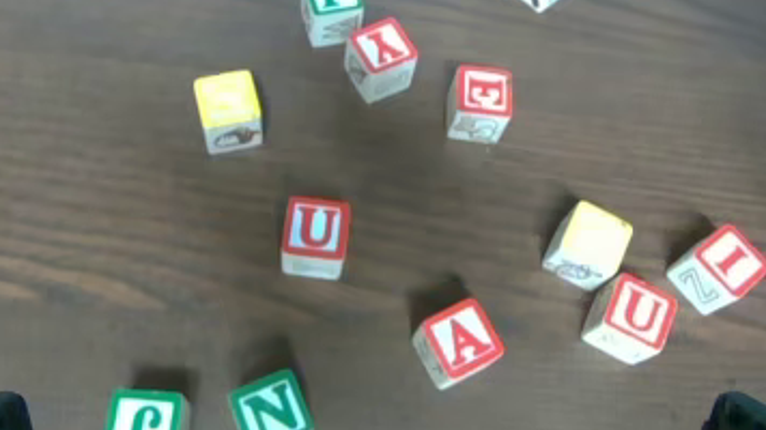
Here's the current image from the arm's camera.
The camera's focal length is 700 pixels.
**Depth of the plain cube seen at (588,244) from the viewer? Answer in a sentence.**
The camera is separated from the plain cube seen at (588,244) by 13.6 inches.

**Looking at the picture, what's the actual width of the plain cube seen at (588,244)? Answer in a sentence.**
The plain cube seen at (588,244) measures 1.3 inches across.

**Distance, the plain cube seen at (588,244) to the baseball-face cube seen at (317,218)? Answer in a sentence.**
As the crow flies, the plain cube seen at (588,244) to the baseball-face cube seen at (317,218) is 5.3 inches.

**What gripper opening do I need for the baseball-face cube seen at (317,218)? Answer in a sentence.**
The baseball-face cube seen at (317,218) measures 1.2 inches across.

**For a two-finger grasp, how wide is the yellow block seen at (224,91)? Answer in a sentence.**
Edge to edge, the yellow block seen at (224,91) spans 1.2 inches.

